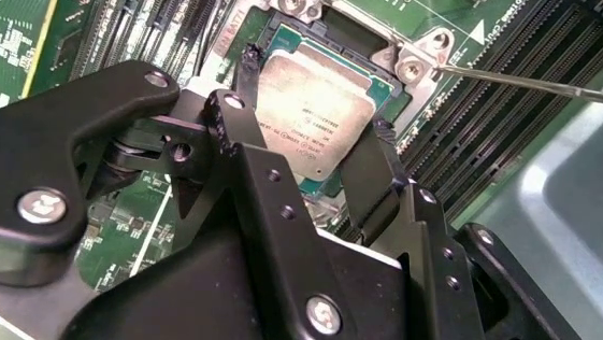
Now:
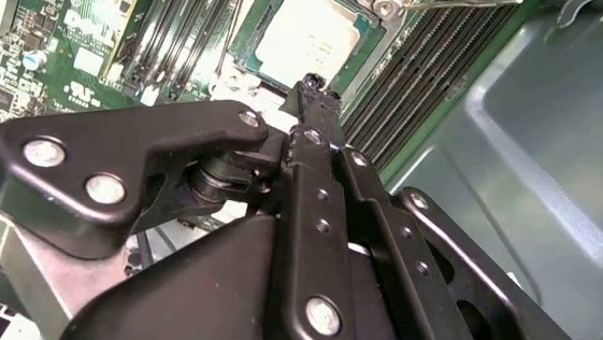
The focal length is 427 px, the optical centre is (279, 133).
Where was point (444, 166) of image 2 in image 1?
hidden
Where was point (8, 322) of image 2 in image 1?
out of view
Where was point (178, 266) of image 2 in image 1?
on the gripper
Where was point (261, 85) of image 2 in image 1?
hidden
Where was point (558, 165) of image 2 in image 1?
out of view
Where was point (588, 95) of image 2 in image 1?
out of view
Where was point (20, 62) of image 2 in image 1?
out of view
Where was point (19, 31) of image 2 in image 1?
out of view
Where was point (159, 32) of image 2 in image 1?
hidden
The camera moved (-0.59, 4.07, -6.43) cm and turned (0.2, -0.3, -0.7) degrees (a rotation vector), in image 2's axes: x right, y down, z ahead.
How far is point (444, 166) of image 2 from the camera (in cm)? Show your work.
Same point in image 1: hidden, so can't triangulate
Depth ≈ 22.4 cm
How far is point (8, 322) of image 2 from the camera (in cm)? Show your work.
Same point in image 1: out of view, so can't triangulate
Depth ≈ 23.5 cm
